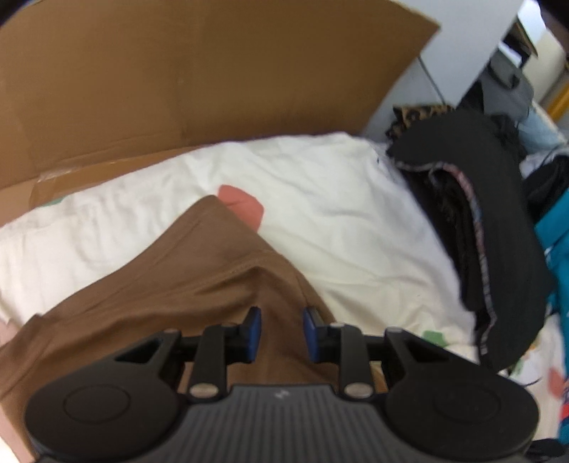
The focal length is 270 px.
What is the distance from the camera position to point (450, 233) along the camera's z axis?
0.218 meters

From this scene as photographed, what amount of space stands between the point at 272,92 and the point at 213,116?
0.062 meters

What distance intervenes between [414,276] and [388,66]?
0.209 m

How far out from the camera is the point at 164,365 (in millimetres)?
68

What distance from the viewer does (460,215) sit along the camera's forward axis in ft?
0.629

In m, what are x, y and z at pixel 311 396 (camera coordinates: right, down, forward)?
(0.007, 0.036, 0.057)

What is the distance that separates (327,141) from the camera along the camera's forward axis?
0.862ft

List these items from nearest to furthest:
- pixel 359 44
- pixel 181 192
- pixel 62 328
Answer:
pixel 62 328, pixel 359 44, pixel 181 192

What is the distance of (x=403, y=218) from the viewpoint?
25.7 centimetres

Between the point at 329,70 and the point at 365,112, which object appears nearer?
the point at 329,70

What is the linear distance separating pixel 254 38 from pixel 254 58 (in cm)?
2.0

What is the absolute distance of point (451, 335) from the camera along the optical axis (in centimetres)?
21.6

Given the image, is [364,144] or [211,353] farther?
[364,144]

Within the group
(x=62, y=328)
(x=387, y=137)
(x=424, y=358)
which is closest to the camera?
(x=424, y=358)

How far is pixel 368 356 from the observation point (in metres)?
0.075

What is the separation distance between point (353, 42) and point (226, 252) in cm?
19.5

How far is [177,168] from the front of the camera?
23.5 cm

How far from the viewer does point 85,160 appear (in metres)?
0.212

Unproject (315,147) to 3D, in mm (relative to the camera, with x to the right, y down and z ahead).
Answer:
(34, -106, 260)

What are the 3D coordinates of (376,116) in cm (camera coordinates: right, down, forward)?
(11.7, -16.5, 28.2)

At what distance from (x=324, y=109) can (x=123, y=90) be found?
0.619 ft

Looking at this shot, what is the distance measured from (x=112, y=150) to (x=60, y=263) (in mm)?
126
